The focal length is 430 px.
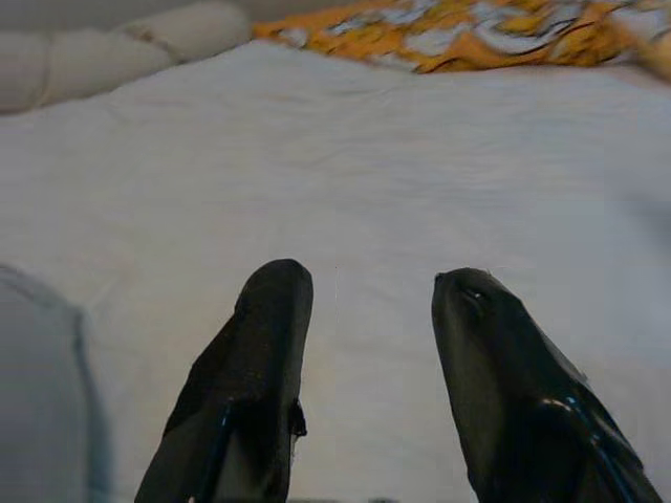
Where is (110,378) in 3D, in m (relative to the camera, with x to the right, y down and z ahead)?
(-0.181, 0.097, 0.336)

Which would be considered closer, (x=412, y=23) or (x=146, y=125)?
(x=146, y=125)

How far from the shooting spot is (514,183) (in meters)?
0.495

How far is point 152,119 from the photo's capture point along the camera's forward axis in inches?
31.31

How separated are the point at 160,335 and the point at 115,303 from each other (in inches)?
2.95

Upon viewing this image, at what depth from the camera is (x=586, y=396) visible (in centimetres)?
6.2

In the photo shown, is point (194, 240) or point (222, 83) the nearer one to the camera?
point (194, 240)

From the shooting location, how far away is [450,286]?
0.297 ft

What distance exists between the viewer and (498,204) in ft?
1.535

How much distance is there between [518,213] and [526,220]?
0.047 feet

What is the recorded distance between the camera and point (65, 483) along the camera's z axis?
24.9 centimetres

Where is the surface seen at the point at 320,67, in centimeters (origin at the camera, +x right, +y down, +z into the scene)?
(-4.3, -39.3, 89.4)

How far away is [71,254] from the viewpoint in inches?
18.75

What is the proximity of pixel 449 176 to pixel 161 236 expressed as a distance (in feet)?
1.130

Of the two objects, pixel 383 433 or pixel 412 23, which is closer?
pixel 383 433

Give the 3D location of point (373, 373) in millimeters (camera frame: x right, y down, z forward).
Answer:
(24, 88, 317)

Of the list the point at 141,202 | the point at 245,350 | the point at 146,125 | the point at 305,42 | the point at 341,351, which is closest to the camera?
the point at 245,350

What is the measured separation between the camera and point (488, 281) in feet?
0.278

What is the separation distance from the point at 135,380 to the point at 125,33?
0.972 metres

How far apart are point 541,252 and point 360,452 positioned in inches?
10.06

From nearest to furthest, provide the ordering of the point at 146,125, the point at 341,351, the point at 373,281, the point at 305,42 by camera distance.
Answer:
1. the point at 341,351
2. the point at 373,281
3. the point at 146,125
4. the point at 305,42

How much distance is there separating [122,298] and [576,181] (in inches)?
19.67

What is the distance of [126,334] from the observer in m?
0.371
